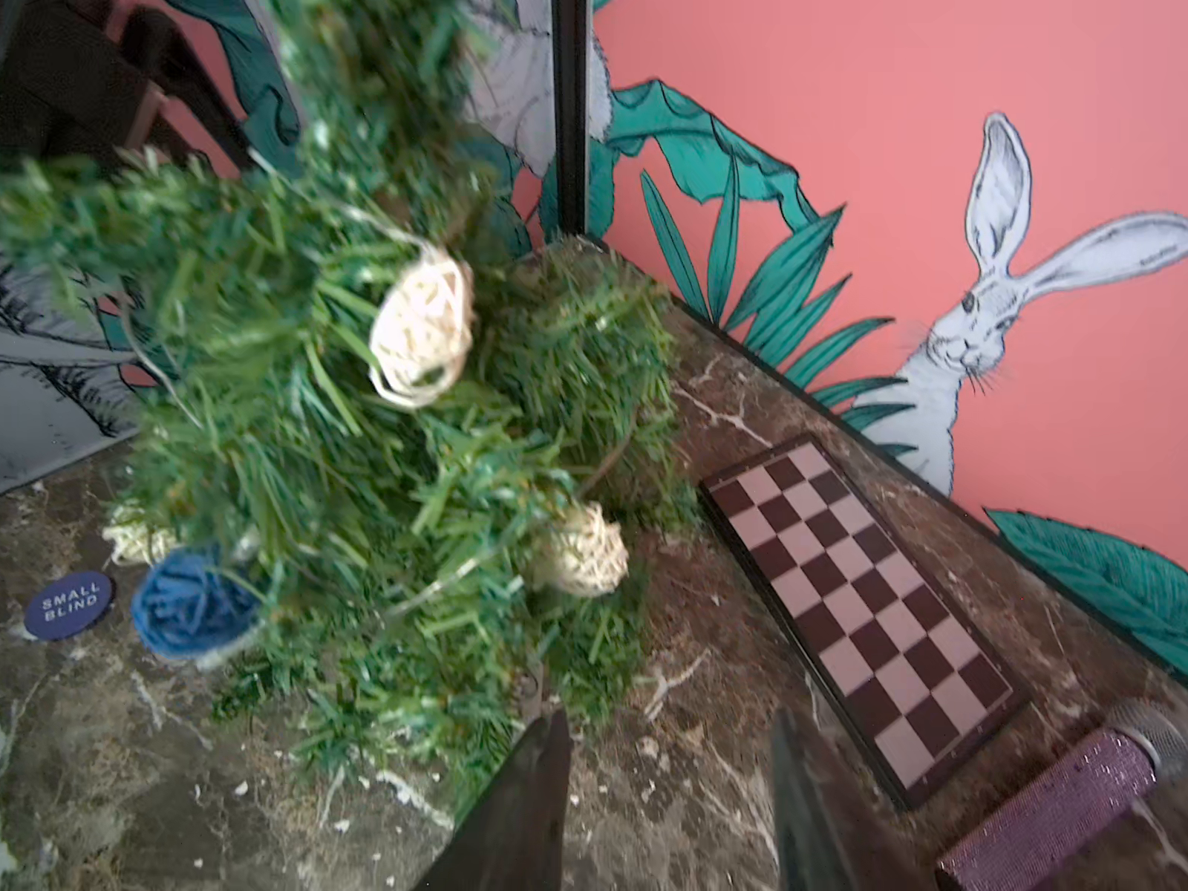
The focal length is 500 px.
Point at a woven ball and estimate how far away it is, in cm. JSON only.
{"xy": [419, 341], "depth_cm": 11.9}
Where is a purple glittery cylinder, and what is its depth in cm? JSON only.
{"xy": [1092, 784], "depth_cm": 35.8}
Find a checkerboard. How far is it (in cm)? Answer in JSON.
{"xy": [924, 691], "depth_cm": 38.8}
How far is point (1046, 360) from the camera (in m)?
0.44
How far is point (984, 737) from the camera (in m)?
0.38
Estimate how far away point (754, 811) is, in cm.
35.1
